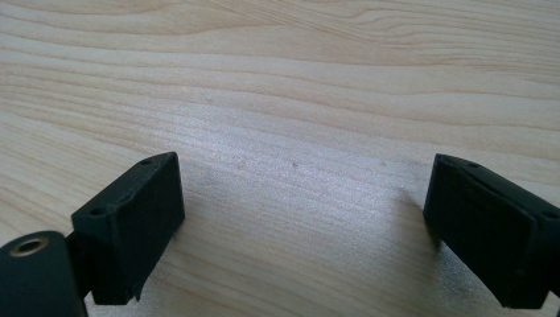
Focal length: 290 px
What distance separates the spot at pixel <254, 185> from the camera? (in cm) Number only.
10.5
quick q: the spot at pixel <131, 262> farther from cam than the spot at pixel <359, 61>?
nope
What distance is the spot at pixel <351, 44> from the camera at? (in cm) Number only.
13.8
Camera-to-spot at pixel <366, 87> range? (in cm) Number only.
12.6
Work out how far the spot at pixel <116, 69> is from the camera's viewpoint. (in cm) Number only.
13.0
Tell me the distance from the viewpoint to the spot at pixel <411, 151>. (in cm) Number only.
11.2
